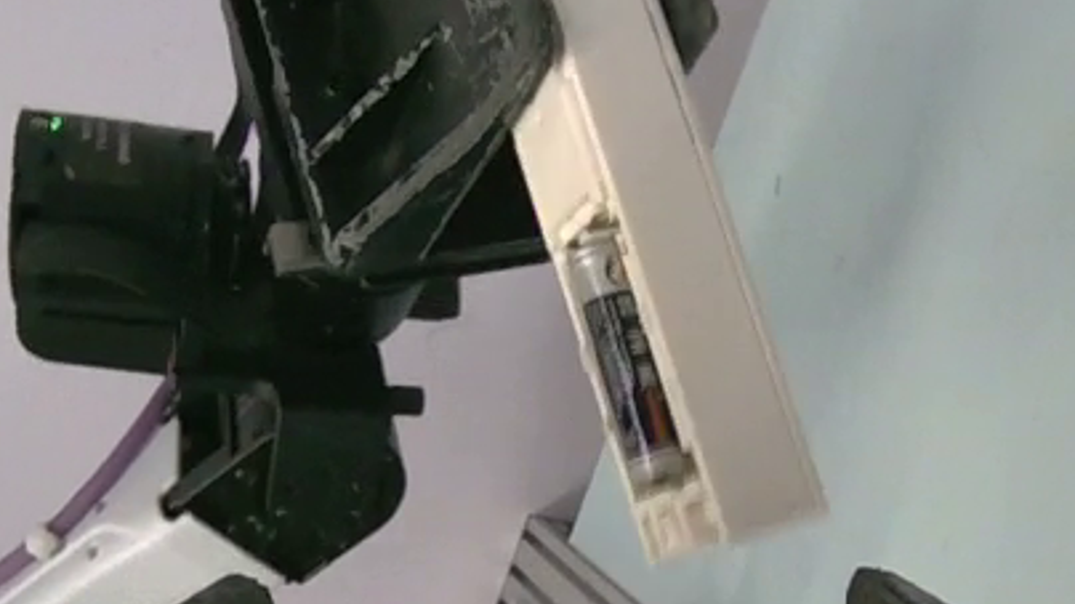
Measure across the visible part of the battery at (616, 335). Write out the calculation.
Physical size ≈ 4.4 cm
Edge pixels: (587, 235), (661, 484)
Apparent size = √((661 - 587)² + (484 - 235)²) = 260 px
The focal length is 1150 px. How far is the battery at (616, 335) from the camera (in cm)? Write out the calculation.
Distance = focal length · physical size / apparent size = 1150 · 4.4 / 260 = 19.5 cm
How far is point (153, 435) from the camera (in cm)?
39.9
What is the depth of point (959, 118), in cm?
59.0
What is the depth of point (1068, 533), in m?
0.48
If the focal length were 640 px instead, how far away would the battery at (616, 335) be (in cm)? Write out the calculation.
Distance = focal length · physical size / apparent size = 640 · 4.4 / 260 = 10.8 cm
